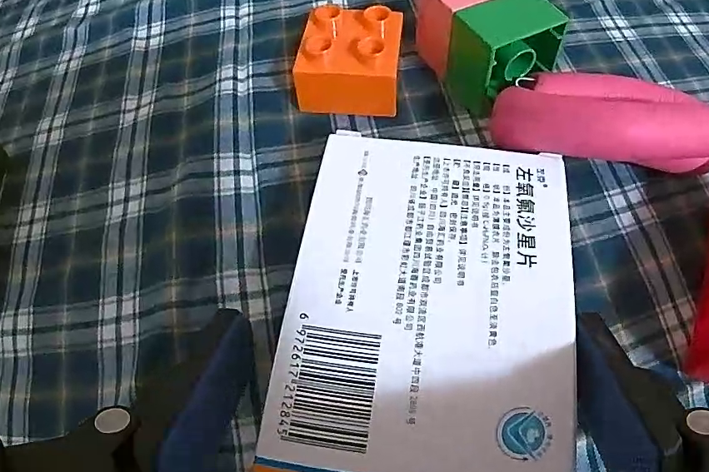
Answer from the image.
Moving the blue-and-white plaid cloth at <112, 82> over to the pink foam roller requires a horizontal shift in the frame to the right.
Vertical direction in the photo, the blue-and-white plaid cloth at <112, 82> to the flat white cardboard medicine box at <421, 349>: down.
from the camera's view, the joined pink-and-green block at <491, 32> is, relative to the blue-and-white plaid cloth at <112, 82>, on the right.
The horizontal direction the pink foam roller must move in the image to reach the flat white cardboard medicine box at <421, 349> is left.
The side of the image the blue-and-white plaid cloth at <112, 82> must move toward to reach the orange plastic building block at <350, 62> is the right.
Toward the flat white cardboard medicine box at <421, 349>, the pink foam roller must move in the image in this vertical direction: down.
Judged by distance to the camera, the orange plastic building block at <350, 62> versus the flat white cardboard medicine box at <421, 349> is farther.
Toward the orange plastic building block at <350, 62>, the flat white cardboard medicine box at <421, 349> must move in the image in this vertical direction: up.
